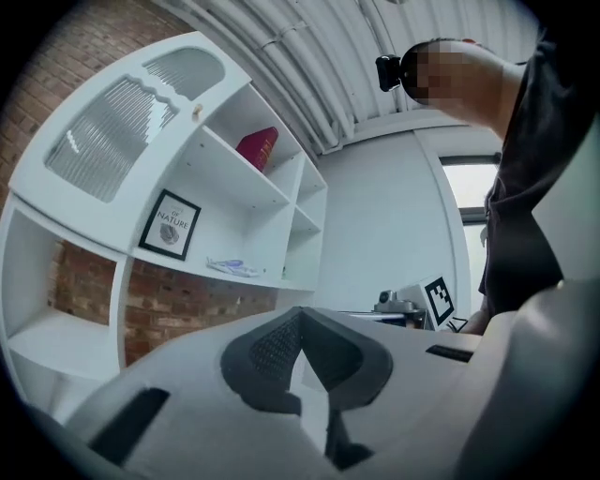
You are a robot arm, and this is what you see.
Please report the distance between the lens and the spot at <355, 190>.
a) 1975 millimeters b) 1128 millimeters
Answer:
b)
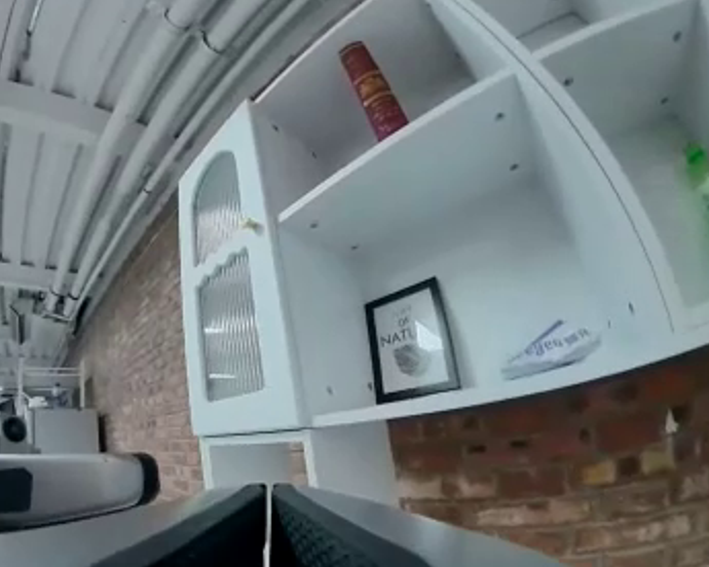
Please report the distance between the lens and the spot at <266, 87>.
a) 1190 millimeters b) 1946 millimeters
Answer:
a)
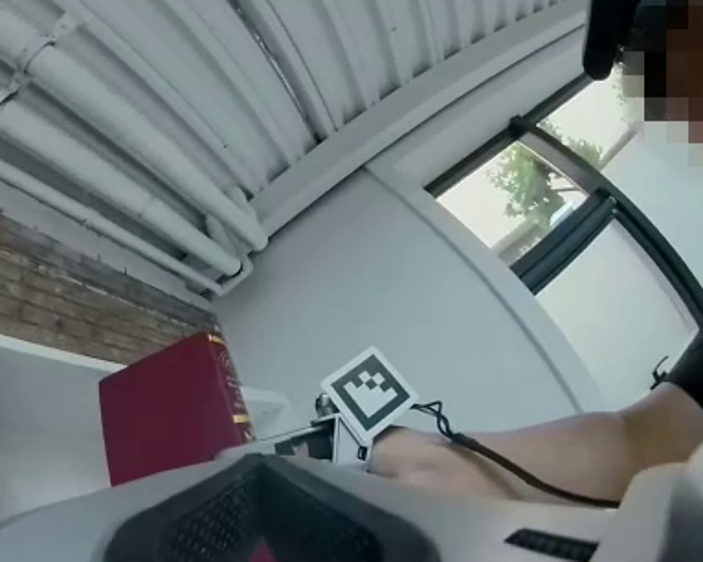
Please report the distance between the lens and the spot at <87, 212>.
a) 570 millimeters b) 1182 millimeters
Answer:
a)
